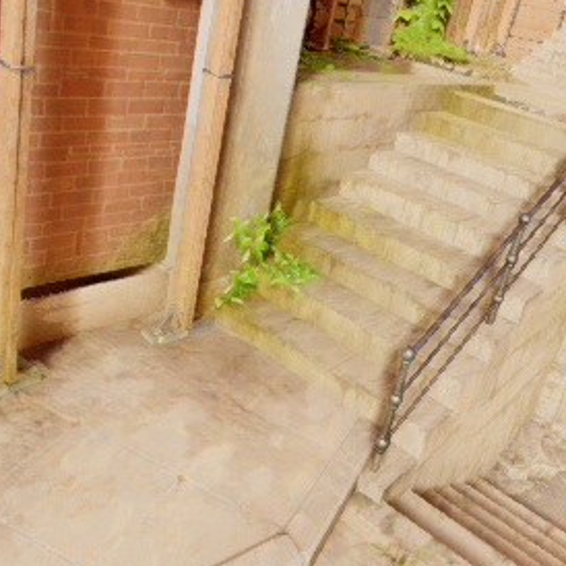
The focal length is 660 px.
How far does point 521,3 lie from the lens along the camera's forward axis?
1562cm

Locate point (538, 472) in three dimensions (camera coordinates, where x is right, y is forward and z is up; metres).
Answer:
(2.84, 7.33, -2.04)

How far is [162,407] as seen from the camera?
4928 millimetres

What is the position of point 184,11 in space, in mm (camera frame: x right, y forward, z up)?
(-733, 4903, 2083)

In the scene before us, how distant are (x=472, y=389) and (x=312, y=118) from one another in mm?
2861

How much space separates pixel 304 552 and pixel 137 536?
3.10ft

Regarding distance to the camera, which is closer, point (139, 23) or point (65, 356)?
point (139, 23)

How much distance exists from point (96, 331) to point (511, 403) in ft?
13.5

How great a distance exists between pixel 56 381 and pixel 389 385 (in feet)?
8.12

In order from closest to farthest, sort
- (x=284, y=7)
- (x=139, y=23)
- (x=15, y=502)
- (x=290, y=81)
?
1. (x=15, y=502)
2. (x=139, y=23)
3. (x=284, y=7)
4. (x=290, y=81)

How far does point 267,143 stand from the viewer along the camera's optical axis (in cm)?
560

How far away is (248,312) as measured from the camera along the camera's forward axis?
5896 millimetres

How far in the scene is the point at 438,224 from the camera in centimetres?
640

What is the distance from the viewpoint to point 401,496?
502 centimetres

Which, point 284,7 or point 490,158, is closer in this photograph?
point 284,7

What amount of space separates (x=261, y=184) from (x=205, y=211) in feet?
2.31

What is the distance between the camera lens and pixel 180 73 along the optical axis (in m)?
5.14

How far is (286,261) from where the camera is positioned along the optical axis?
20.6 ft

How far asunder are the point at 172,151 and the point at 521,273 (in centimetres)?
331

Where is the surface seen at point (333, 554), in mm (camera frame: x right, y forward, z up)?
(334, 4261, -1641)

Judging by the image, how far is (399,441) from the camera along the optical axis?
5032 mm

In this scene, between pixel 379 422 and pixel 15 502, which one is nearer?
pixel 15 502

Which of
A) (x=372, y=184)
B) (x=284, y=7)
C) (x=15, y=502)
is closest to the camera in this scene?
(x=15, y=502)
